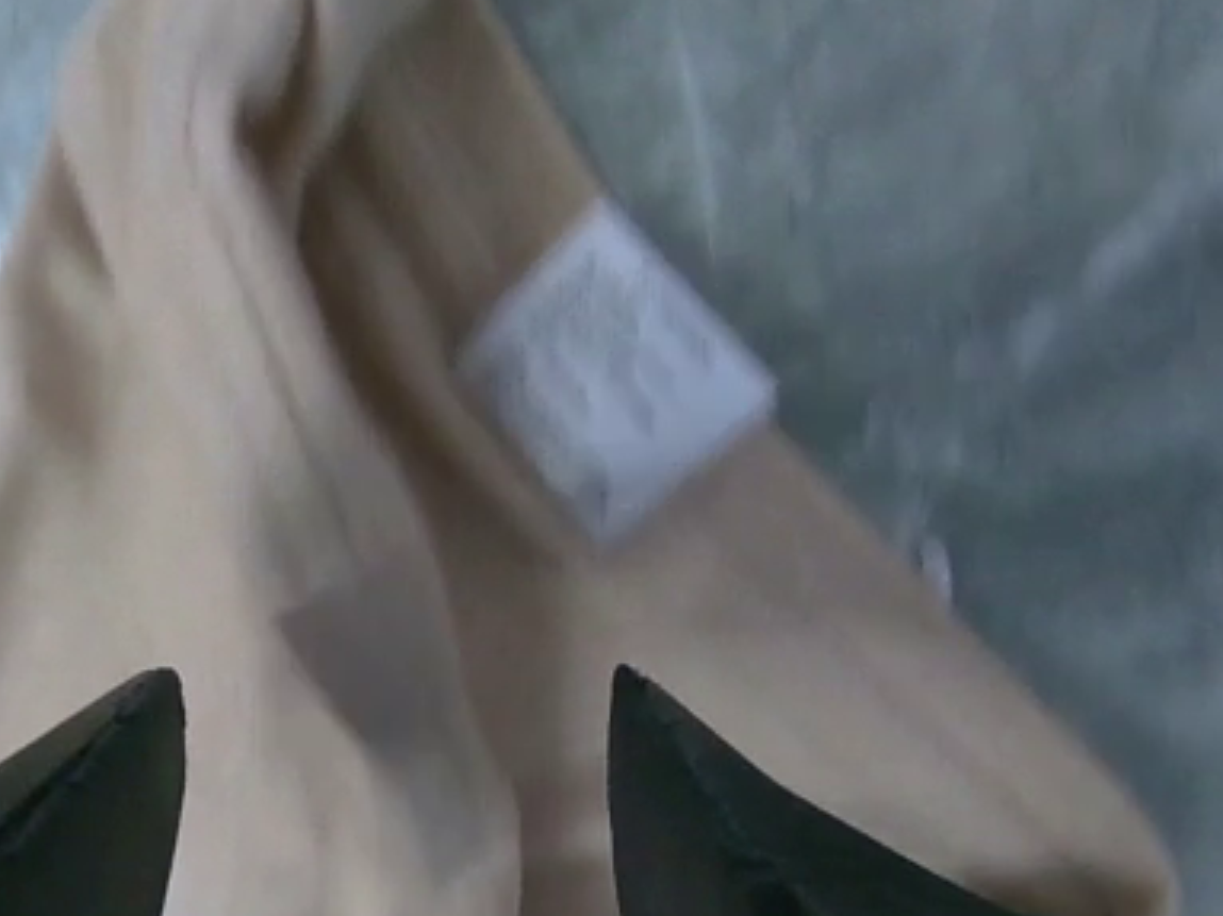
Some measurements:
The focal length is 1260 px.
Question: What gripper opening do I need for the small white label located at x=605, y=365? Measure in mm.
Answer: 33 millimeters or so.

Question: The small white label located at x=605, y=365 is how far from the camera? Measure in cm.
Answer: Close to 16.0 centimeters.

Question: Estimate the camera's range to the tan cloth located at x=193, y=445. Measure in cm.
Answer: Roughly 16.0 centimeters from the viewpoint.

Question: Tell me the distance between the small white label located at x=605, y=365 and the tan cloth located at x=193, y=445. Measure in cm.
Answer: Somewhere around 5.3 centimeters.

